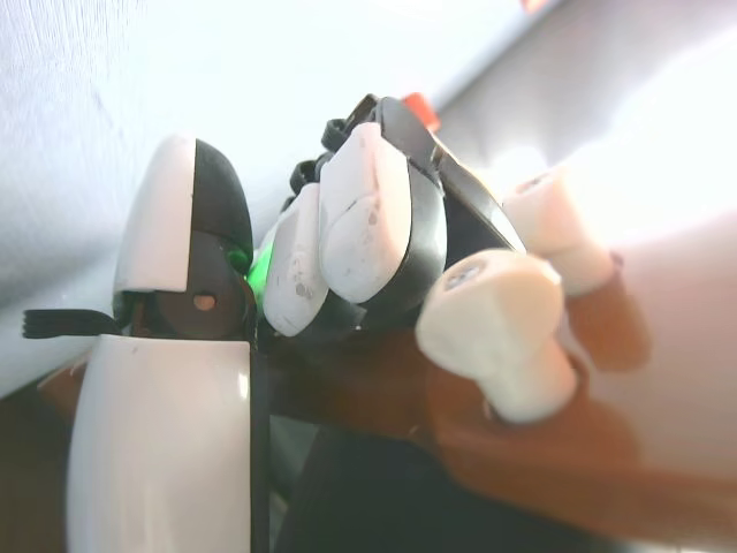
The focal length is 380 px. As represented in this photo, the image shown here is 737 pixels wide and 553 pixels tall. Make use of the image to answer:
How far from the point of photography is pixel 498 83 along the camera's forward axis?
1.336 feet

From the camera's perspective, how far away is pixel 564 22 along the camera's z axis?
0.34 m

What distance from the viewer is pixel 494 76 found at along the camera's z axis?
40.4 cm
